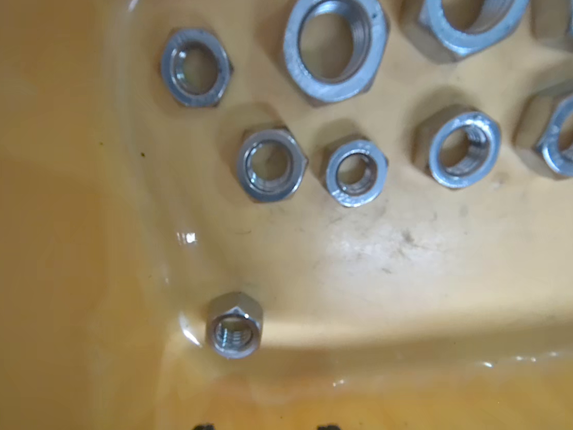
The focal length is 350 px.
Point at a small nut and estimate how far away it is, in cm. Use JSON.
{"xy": [234, 327], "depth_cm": 13.0}
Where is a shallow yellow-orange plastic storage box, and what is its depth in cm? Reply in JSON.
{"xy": [526, 334], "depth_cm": 14.0}
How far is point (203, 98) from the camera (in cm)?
10.5
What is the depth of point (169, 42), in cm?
9.9
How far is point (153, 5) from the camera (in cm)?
9.9
